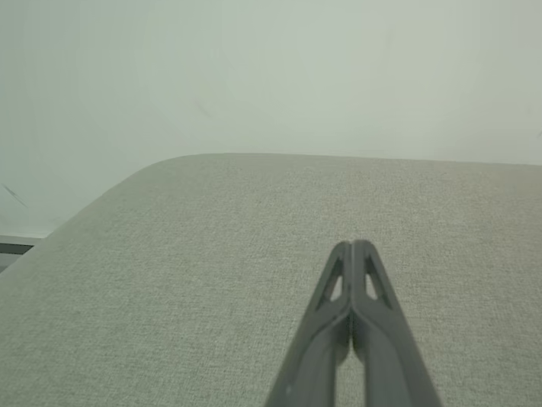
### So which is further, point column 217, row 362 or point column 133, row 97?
I'd go with point column 133, row 97.

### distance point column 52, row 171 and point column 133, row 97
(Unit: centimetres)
Roughly 26.6 centimeters.

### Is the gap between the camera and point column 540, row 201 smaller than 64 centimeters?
Yes.

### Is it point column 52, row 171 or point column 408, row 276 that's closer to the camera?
That's point column 408, row 276.

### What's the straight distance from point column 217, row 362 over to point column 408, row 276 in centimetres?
About 14.2 centimeters, straight-line.

